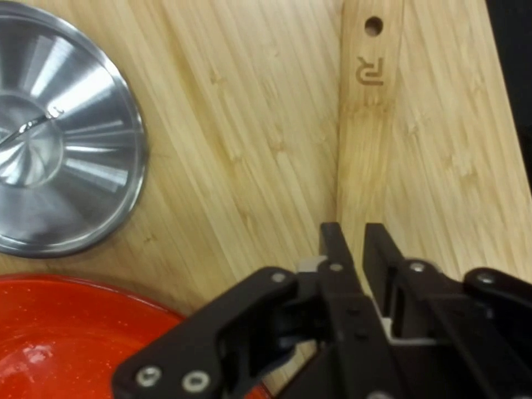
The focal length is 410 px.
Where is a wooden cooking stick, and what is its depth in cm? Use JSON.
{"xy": [370, 45], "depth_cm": 17.8}
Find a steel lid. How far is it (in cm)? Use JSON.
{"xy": [37, 136], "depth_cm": 19.2}
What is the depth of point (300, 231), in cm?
20.9
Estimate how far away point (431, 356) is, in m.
0.091
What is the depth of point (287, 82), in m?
0.189
